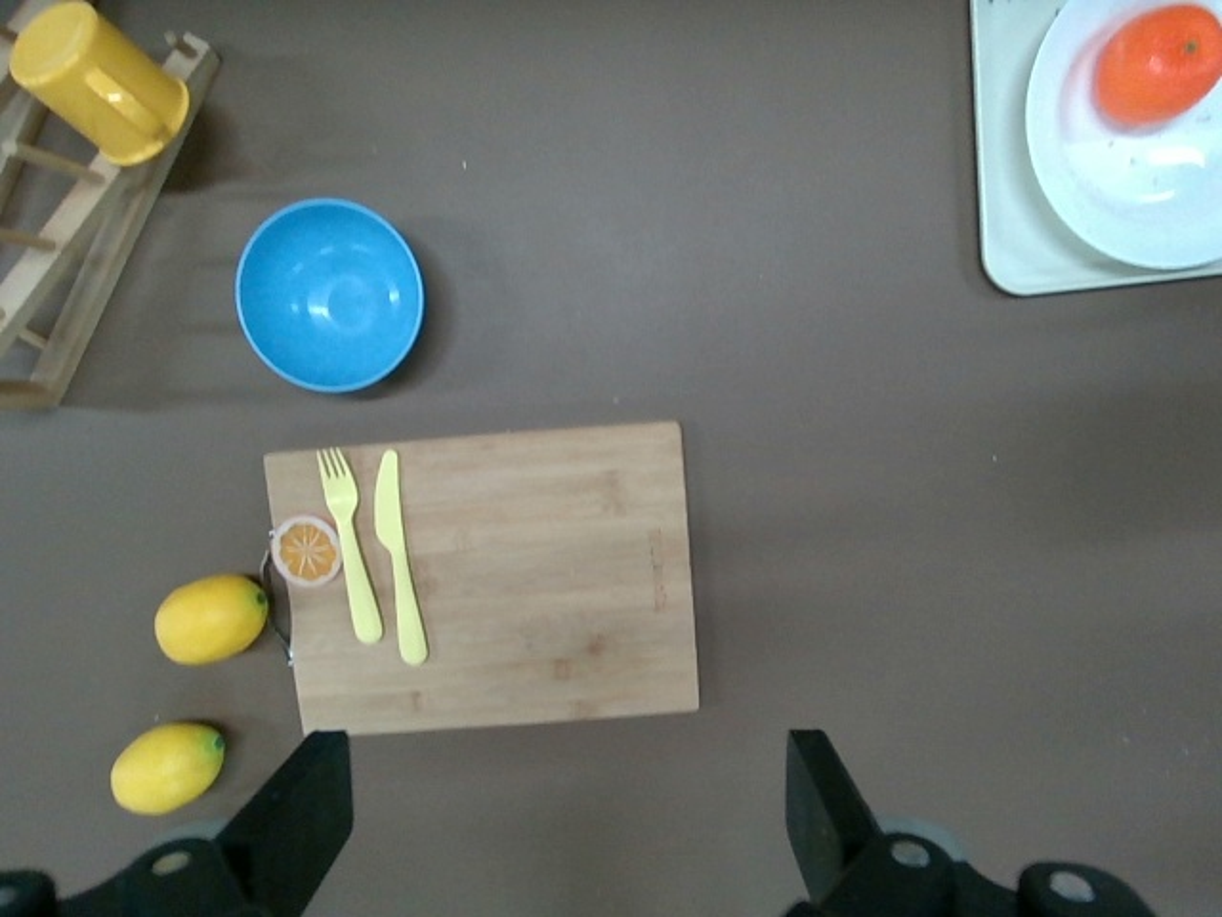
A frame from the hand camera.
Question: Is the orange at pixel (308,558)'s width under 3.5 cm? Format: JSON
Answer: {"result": false}

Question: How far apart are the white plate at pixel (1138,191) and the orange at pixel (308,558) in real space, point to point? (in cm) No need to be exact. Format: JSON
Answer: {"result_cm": 71}

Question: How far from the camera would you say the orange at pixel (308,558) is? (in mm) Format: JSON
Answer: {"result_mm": 583}

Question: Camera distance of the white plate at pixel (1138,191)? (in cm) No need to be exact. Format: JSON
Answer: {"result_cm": 57}

